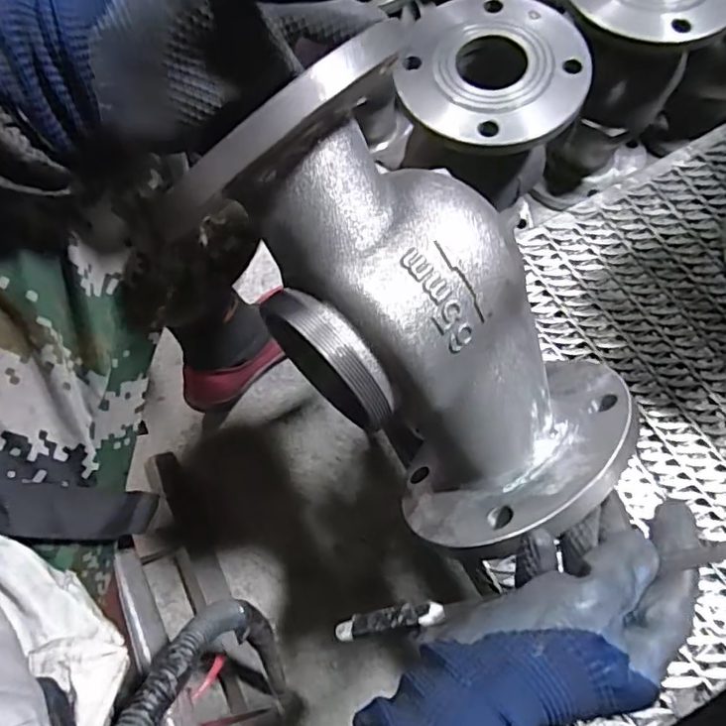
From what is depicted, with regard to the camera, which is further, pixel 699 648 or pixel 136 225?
pixel 699 648

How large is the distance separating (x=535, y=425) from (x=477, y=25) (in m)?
0.391

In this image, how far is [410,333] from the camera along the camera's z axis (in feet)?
0.967

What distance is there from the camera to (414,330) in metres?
0.296

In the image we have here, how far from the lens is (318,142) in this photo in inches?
11.81

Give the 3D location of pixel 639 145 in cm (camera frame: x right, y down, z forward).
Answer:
(37.3, -29.4, 77.1)

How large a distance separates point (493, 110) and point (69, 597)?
0.482m

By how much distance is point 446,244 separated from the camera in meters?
0.304

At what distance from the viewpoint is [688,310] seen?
510mm

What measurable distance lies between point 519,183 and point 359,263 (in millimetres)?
369

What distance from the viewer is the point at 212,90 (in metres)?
0.253

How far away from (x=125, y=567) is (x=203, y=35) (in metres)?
0.385

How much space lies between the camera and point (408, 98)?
520mm

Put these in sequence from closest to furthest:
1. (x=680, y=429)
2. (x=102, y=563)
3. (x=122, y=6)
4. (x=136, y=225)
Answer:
(x=122, y=6), (x=136, y=225), (x=102, y=563), (x=680, y=429)

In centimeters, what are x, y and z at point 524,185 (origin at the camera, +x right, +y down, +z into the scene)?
(17.2, -18.8, 60.8)

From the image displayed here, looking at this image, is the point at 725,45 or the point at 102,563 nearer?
the point at 102,563

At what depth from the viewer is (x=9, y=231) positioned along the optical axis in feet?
0.958

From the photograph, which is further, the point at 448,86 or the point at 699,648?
the point at 448,86

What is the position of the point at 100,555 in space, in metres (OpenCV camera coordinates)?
(-0.182, 0.134, 0.395)

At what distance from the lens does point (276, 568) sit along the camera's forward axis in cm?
64.8

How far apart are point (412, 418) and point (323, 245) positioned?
127 millimetres

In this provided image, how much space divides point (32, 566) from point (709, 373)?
1.692 ft

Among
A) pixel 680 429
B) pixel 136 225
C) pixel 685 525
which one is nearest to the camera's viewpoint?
pixel 685 525
